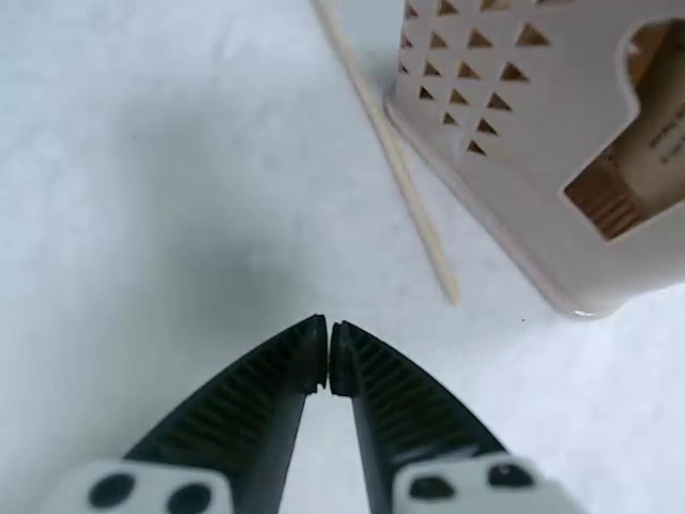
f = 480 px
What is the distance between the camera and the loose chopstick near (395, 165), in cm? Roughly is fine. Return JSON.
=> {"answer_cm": 22}
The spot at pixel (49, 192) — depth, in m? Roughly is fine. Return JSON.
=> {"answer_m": 0.22}
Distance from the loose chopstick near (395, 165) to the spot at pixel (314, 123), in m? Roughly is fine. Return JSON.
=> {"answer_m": 0.05}
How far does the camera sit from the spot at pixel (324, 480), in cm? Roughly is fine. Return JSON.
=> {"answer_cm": 19}
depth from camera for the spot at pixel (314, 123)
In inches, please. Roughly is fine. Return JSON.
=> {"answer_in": 9}
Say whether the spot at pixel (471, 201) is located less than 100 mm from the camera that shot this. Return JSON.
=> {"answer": false}
